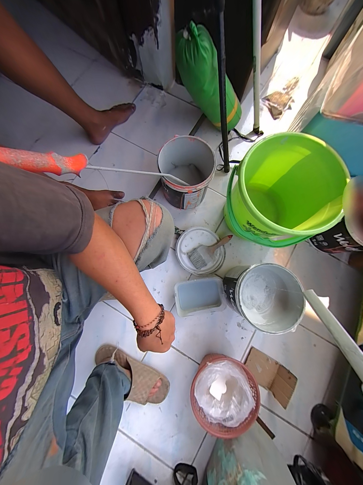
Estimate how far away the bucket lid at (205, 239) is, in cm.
58.3
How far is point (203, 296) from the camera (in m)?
0.534
